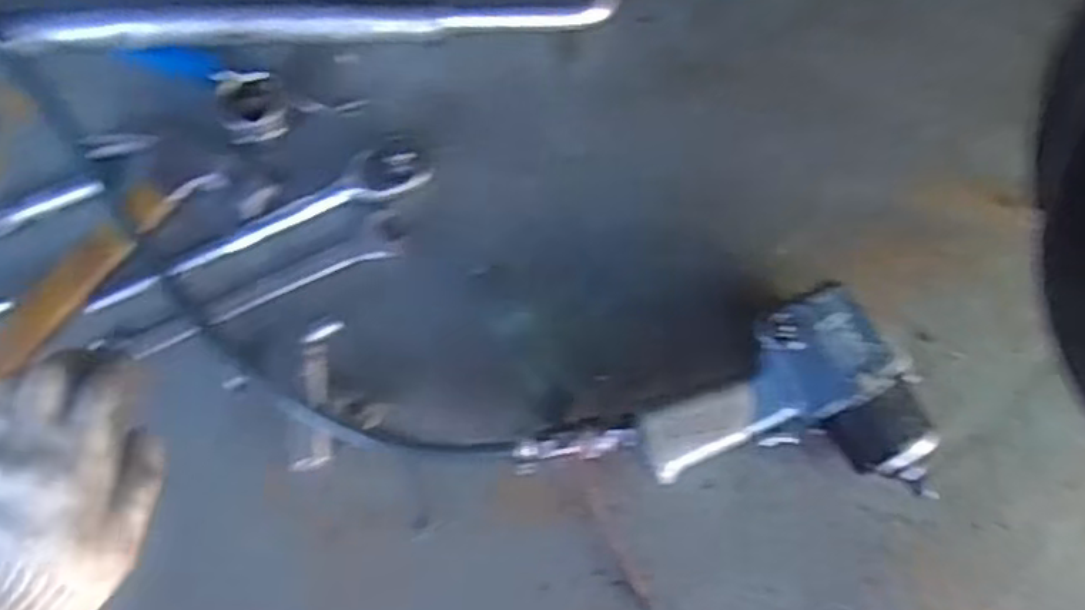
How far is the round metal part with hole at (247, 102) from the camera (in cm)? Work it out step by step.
Opposite edges: (216, 107), (290, 107)
Physical span parallel to the image plane ≈ 5.1 cm
Span in pixels = 290 - 216 = 74 px
Focal length ≈ 940 px
Depth = focal length · physical span / span in pixels = 940 · 5.1 / 74 = 64.8 cm
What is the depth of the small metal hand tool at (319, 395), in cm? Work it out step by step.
Opposite edges: (323, 320), (313, 471)
Physical span parallel to the image plane ≈ 9.8 cm
Span in pixels = √((323 - 313)² + (471 - 320)²) = 151 px
Depth = focal length · physical span / span in pixels = 940 · 9.8 / 151 = 61.0 cm
